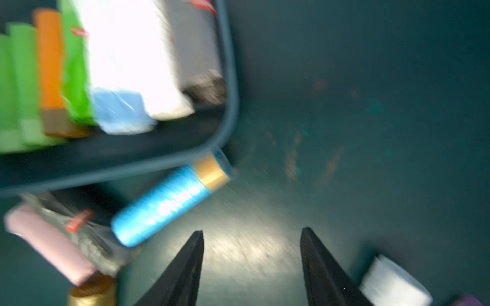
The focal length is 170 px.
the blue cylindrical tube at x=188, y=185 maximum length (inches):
6.1
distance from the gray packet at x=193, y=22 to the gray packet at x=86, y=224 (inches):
9.7
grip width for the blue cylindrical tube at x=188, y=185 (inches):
1.7
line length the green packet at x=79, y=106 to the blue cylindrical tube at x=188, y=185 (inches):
5.8
